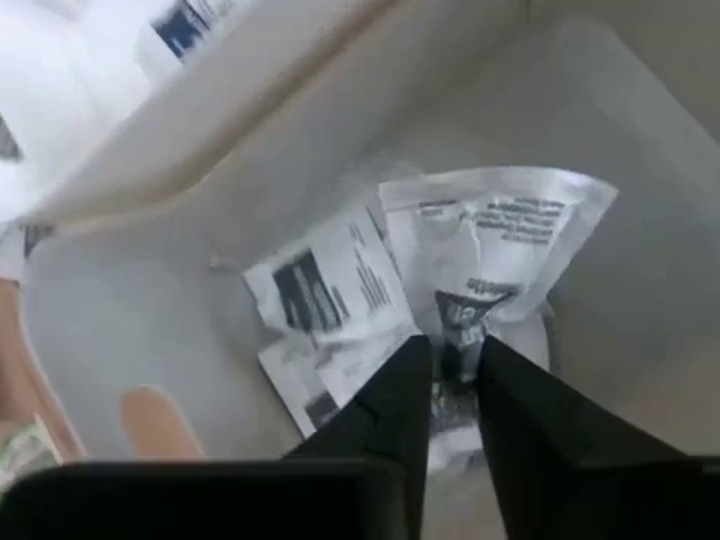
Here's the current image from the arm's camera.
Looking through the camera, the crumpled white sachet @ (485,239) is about 10.7 centimeters away.
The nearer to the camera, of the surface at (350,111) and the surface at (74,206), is the surface at (74,206).
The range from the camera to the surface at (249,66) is 12.7 centimeters.
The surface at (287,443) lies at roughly 18.9 centimeters from the camera.
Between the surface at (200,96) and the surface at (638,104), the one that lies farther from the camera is the surface at (638,104).
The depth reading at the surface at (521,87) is 16.5 centimeters.
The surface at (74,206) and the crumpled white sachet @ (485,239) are 10.6 centimeters apart.
